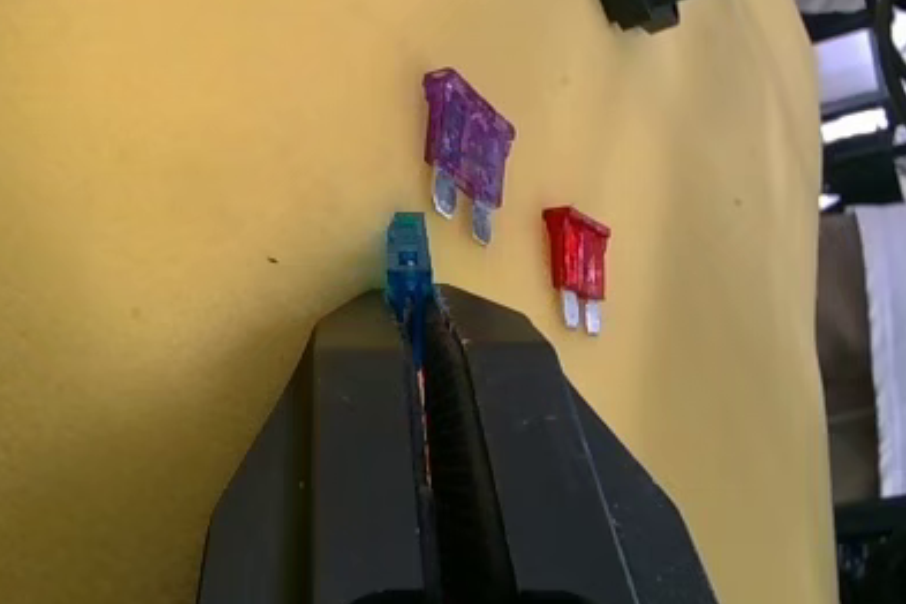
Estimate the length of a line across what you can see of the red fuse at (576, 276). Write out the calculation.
Physical size ≈ 1.9 cm
Edge pixels: (576, 208), (576, 328)
Size in pixels = 328 − 208 = 120 px
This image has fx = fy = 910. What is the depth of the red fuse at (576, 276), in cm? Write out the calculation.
Distance = focal length × physical size / size in pixels = 910 × 1.9 / 120 = 14.4 cm
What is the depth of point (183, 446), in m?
0.076
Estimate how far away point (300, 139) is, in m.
0.098
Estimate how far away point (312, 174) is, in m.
0.099
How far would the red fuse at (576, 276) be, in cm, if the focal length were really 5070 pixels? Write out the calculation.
Distance = focal length × physical size / size in pixels = 5070 × 1.9 / 120 = 80.3 cm
